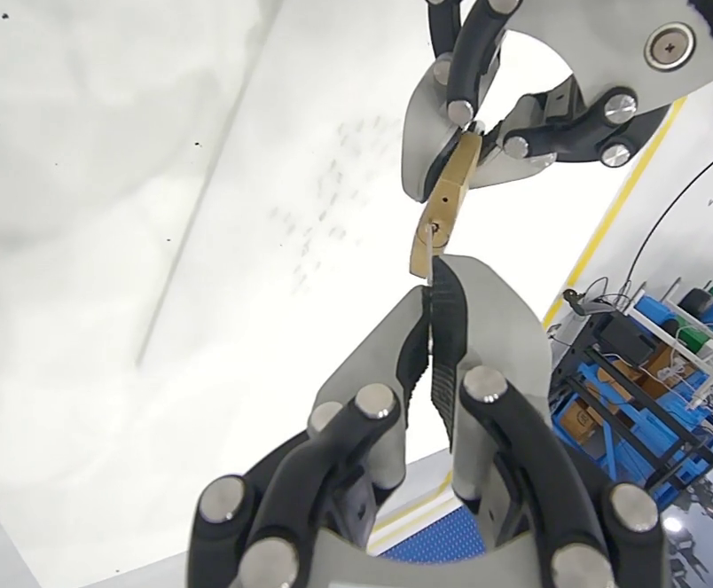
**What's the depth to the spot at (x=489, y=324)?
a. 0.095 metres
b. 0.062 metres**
a

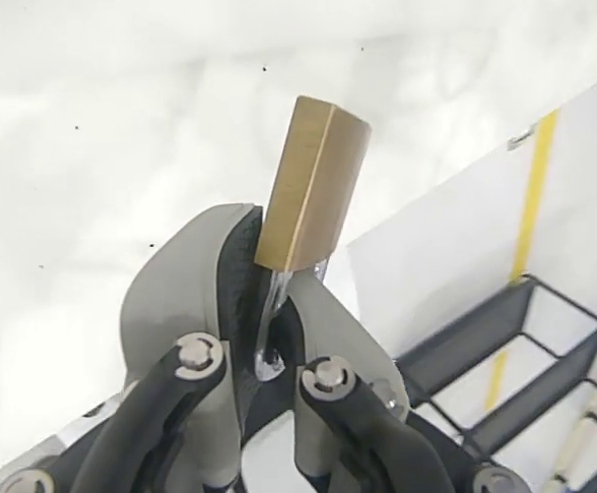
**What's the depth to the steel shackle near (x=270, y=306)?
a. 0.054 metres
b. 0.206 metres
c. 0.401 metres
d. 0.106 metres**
d

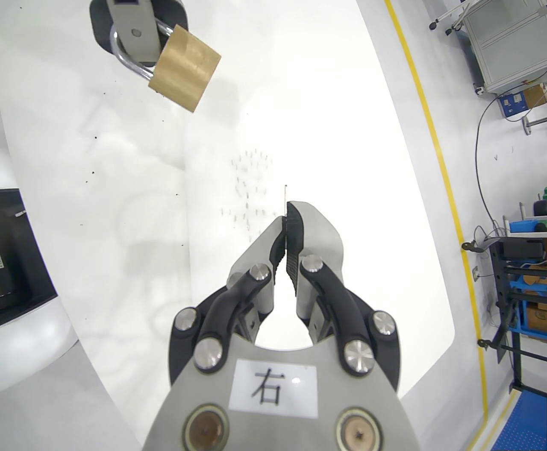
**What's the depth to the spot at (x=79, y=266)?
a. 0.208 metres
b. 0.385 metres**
a

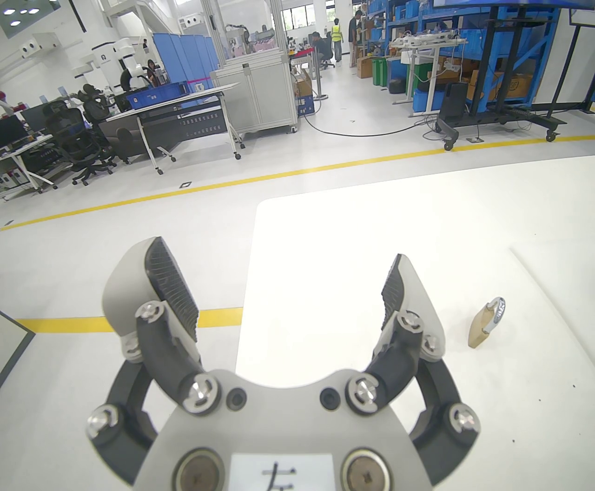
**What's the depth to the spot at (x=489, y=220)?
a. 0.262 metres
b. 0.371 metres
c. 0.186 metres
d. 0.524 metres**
b

